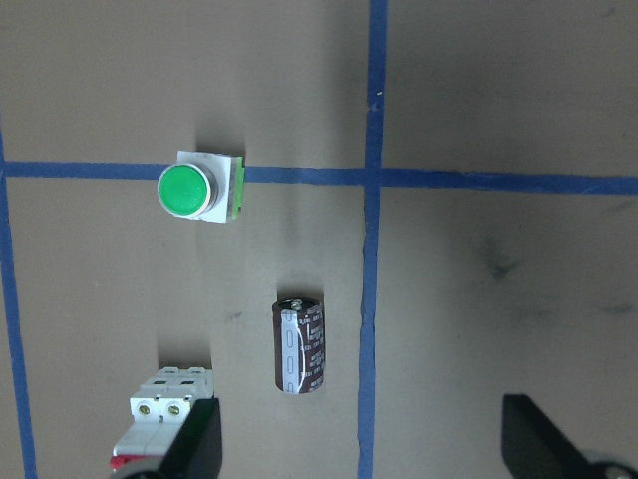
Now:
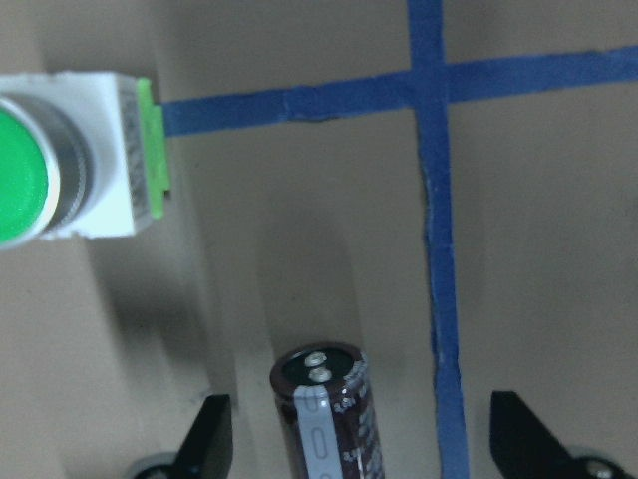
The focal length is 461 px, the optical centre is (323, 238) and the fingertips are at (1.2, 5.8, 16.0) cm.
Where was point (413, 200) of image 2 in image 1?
[359, 230]
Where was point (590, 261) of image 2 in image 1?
[450, 279]
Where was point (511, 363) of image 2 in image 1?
[403, 329]
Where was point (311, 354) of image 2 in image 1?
[295, 300]
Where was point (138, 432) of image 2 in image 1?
[199, 330]
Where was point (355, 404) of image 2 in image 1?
[310, 322]
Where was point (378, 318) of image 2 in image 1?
[334, 291]
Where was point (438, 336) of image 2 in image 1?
[364, 307]
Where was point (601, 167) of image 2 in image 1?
[458, 228]
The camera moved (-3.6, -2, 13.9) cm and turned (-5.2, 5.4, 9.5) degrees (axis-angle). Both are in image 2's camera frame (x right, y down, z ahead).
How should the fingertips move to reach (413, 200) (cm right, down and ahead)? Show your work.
Same point in image 1: (359, 230)
Lens distortion: small
Corrected for the turn = (359, 230) rotated by (5.2, -5.4, -9.5) degrees = (310, 186)
Parallax in x = 310 - 413 = -103 px
Pixels from centre = 310 - 323 = -13 px
Depth = (focal length × move right - pixels from centre × move ahead) / parallax = (461 × (-3.6) - (-13) × 13.9) / (-103) = (-1659.6 - (-180.7)) / (-103) = -1478.9 / (-103) = 14.4 cm
Right of the camera = (x - centre x) × depth / focal length = (413 - 323) × 14.4 / 461 = 2.8 cm
Down from the camera = (y - centre y) × depth / focal length = (200 - 238) × 14.4 / 461 = -1.2 cm
From the fingertips = (right, down, depth) - fingertips = (2.8, -1.2, 14.4) - (1.2, 5.8, 16.0) = (1.6, -7.0, -1.6) cm
Between the fingers? no
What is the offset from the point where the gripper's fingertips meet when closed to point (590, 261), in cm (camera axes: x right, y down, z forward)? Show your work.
Same point in image 1: (450, 279)
Lens distortion: small
Corrected for the turn = (450, 279) rotated by (5.2, -5.4, -9.5) degrees = (406, 219)
Parallax in x = 406 - 590 = -184 px
Pixels from centre = 406 - 323 = 83 px
Depth = (focal length × move right - pixels from centre × move ahead) / parallax = (461 × (-3.6) - 83 × 13.9) / (-184) = (-1659.6 - 1153.7) / (-184) = -2813.3 / (-184) = 15.3 cm
Right of the camera = (x - centre x) × depth / focal length = (590 - 323) × 15.3 / 461 = 8.9 cm
Down from the camera = (y - centre y) × depth / focal length = (261 - 238) × 15.3 / 461 = 0.8 cm
From the fingertips = (right, down, depth) - fingertips = (8.9, 0.8, 15.3) - (1.2, 5.8, 16.0) = (7.7, -5.0, -0.7) cm
Between the fingers? no
